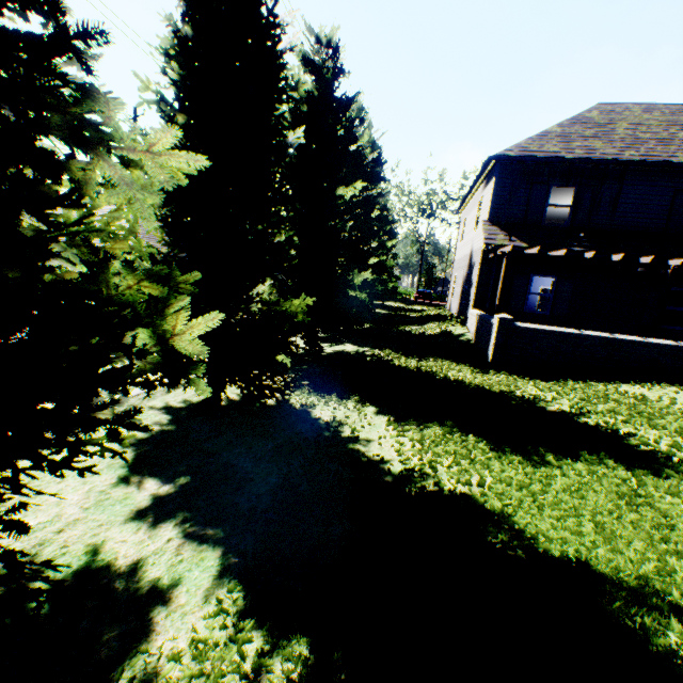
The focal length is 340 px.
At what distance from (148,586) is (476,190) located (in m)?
19.9

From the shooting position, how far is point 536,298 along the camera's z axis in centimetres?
1975

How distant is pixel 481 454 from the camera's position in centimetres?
546

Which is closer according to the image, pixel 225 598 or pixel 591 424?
pixel 225 598

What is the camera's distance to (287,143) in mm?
6719

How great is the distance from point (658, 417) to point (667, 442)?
1.01m

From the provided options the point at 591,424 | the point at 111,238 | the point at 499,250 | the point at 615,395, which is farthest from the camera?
the point at 499,250

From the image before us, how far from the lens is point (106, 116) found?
7.23ft

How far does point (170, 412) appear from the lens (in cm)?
710

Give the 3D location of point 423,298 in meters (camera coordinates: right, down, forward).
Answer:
(8.87, -4.69, 37.09)

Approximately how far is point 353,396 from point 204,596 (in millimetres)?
5745

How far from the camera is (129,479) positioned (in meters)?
4.85

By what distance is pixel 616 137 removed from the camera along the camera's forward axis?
14.1 metres

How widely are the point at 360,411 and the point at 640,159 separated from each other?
1441 centimetres

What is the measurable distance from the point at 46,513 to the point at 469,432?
6.17 meters

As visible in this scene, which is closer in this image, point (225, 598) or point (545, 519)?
point (225, 598)

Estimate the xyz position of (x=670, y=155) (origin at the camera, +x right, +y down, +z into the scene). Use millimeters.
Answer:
(12322, -6970, 12781)

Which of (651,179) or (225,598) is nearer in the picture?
(225,598)

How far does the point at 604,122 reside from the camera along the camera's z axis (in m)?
15.3

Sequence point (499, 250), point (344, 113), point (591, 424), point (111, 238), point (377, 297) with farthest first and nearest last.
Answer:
point (377, 297)
point (499, 250)
point (344, 113)
point (591, 424)
point (111, 238)

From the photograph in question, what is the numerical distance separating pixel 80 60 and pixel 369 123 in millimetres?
22898

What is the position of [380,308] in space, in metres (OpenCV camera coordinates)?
(2.96, -2.47, 25.92)

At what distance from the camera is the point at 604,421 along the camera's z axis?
260 inches
